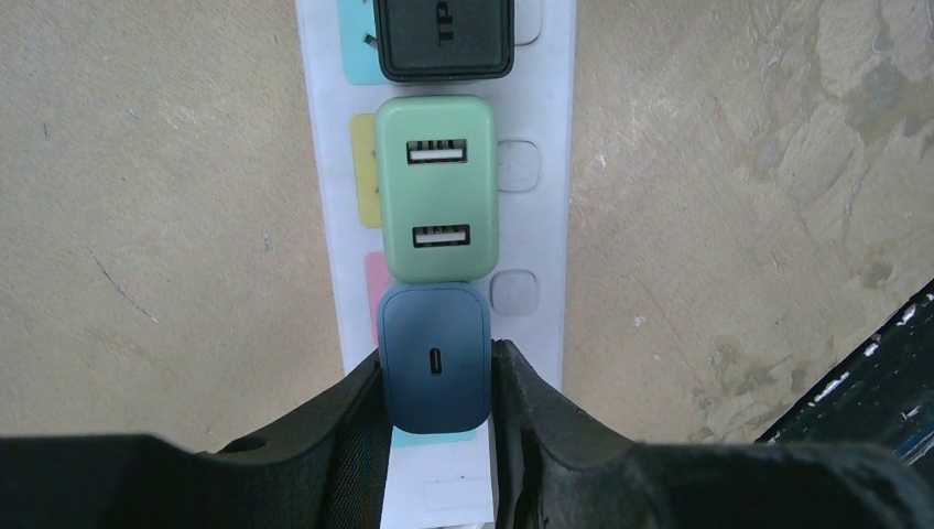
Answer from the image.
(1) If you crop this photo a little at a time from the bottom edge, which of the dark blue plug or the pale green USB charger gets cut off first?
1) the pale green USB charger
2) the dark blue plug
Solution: 2
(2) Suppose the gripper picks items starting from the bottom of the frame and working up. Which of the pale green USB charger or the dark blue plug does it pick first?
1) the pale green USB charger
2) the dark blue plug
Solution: 2
